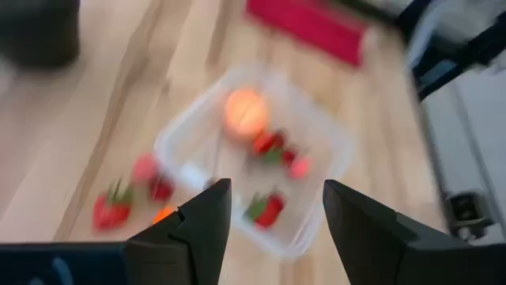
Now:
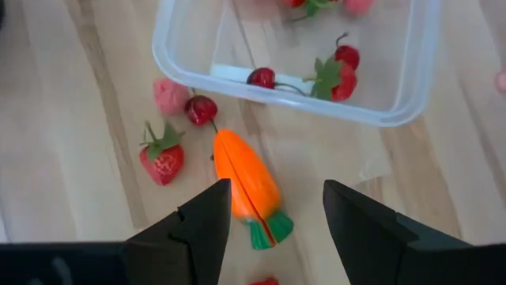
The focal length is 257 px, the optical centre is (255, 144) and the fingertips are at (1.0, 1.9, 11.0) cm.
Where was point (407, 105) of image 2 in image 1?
[297, 245]
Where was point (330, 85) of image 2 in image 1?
[256, 214]
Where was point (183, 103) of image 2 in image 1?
[151, 179]
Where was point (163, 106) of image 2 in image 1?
[136, 174]
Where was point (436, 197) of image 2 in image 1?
out of view
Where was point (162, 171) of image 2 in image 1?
[105, 218]
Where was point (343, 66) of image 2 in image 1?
[269, 205]
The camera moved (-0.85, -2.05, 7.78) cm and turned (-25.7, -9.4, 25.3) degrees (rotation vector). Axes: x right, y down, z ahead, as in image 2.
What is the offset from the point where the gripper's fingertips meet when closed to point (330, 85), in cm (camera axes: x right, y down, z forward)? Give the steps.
Same point in image 1: (256, 214)
Lens distortion: small
With the camera's turn undone = (256, 214) rotated by (25.7, 9.4, -25.3) degrees = (302, 84)
Shift in x = 302 − 330 = -28 px
Pixels from centre = 302 − 255 = 47 px
Depth = (focal length × move right − pixels from centre × move ahead) ÷ shift = (257 × (-0.85) − 47 × 7.78) ÷ (-28) = (-218.45 − 365.66) ÷ (-28) = -584.11 ÷ (-28) = 20.9 cm
Right of the camera = (x − centre x) × depth ÷ focal length = (330 − 255) × 20.9 ÷ 257 = 6.1 cm
Down from the camera = (y − centre y) × depth ÷ focal length = (85 − 144) × 20.9 ÷ 257 = -4.8 cm
From the fingertips = (right, down, depth) − fingertips = (6.1, -4.8, 20.9) − (1.0, 1.9, 11.0) = (5.1, -6.7, 9.9) cm
Between the fingers? no
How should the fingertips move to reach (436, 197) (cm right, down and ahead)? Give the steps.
Same point in image 1: out of view, so can't triangulate
Depth ≈ 23.2 cm
Right of the camera ≈ 16.5 cm
Down from the camera ≈ 4.8 cm
From the fingertips = (right, down, depth) − fingertips = (16.5, 4.8, 23.2) − (1.0, 1.9, 11.0) = (15.5, 2.9, 12.2) cm
Between the fingers? no
